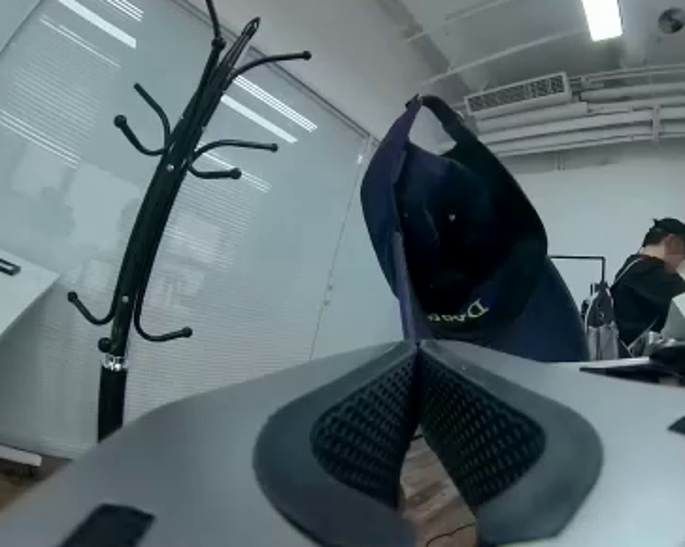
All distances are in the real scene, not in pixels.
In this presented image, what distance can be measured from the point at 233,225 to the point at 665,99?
278.6 centimetres

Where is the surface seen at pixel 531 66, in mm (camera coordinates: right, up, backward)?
(1480, 1646, -1559)

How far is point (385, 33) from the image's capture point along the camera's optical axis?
1784 mm

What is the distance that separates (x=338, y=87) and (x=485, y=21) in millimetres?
1240

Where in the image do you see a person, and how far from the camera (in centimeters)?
(657, 276), 61.5 centimeters

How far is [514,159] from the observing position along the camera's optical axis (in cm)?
217.0

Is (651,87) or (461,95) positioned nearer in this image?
(651,87)

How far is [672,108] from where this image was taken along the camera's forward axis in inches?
32.46

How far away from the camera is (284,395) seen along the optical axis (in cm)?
7.8

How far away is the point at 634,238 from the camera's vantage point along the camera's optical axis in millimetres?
1328

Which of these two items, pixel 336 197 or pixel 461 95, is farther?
pixel 461 95

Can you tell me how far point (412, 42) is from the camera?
1.903 metres

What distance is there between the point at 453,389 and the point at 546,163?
2686mm

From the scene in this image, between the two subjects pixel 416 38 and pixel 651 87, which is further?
pixel 416 38

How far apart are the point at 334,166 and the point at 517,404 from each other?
1871 mm

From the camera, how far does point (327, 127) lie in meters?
1.700

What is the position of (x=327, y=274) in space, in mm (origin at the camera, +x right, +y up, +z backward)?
(-96, -7, -1858)

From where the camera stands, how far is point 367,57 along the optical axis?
5.719ft
